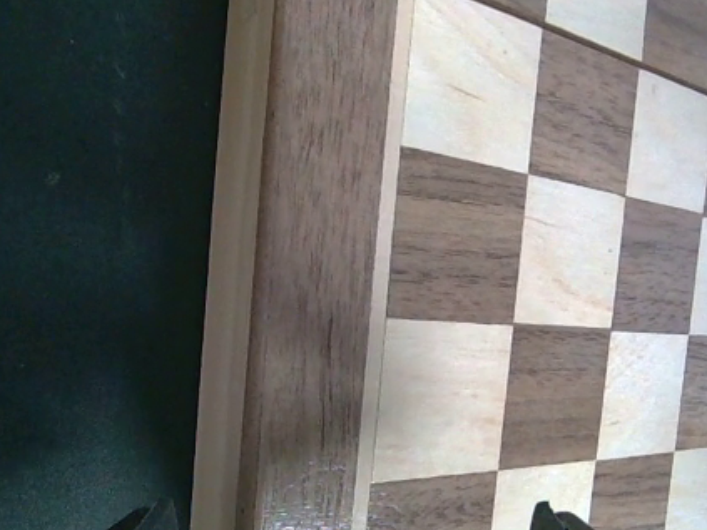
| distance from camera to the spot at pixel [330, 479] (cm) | 10.8 |
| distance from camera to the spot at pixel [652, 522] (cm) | 15.7 |
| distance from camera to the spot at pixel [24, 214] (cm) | 10.6 |
